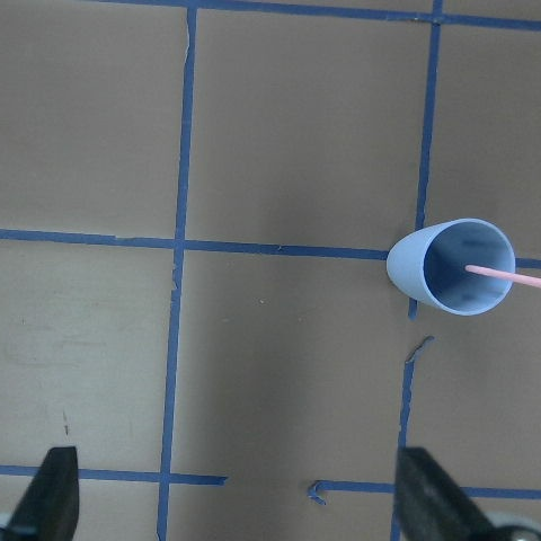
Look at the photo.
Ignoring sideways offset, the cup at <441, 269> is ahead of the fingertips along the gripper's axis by 36.5 cm.
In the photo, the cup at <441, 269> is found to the right of the gripper.
